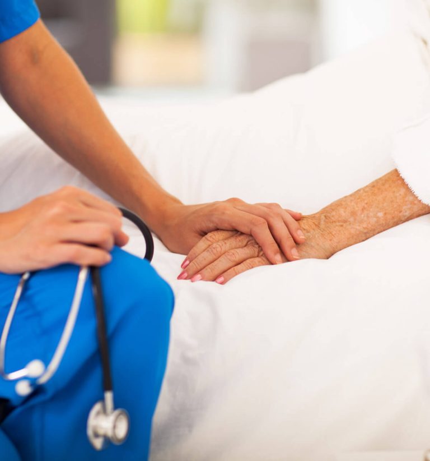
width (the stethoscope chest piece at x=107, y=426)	4 centimetres
